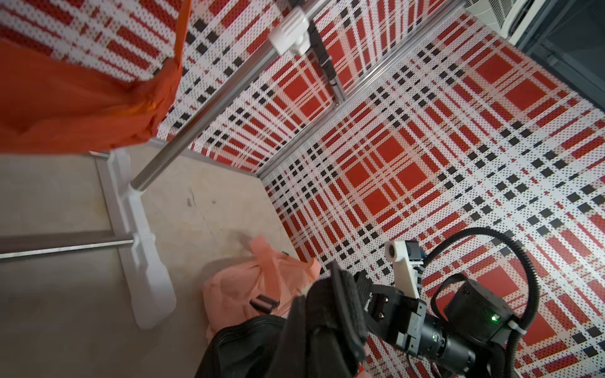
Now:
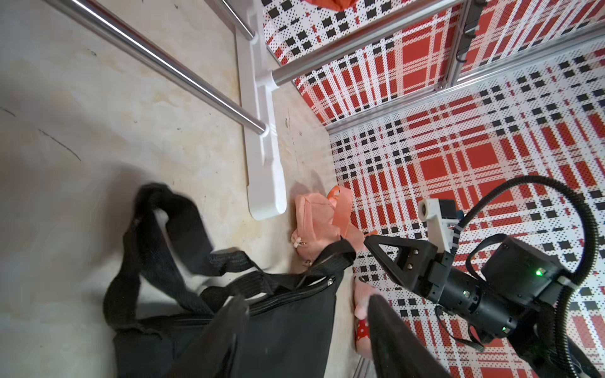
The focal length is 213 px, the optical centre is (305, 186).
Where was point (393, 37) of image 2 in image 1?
[268, 86]
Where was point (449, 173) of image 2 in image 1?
[371, 174]
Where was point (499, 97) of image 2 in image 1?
[385, 95]
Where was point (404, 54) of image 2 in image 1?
[288, 94]
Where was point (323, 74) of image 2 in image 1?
[226, 135]
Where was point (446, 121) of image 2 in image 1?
[352, 130]
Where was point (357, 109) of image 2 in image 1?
[277, 147]
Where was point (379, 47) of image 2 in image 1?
[262, 98]
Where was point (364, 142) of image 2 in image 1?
[294, 173]
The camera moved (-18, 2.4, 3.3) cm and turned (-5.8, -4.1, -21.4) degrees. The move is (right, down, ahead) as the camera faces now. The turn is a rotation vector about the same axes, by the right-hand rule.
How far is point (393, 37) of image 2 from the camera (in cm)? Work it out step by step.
Match in image 1: (268, 86)
Lens distortion: small, but non-square pixels can throw off triangulation
Estimated depth ≈ 57.0 cm
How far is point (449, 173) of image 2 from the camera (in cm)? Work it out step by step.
Match in image 1: (371, 174)
Lens distortion: small
Corrected for the turn = (371, 174) rotated by (5.8, 4.1, 21.4) degrees = (392, 181)
Shift in x = 392 - 449 = -57 px
Pixels from centre = 392 - 305 = 87 px
Depth = (focal length * move right - pixels from centre * move ahead) / shift = (213 * (-18) - 87 * 3.3) / (-57) = (-3834 - 287.1) / (-57) = -4121.1 / (-57) = 72.3 cm
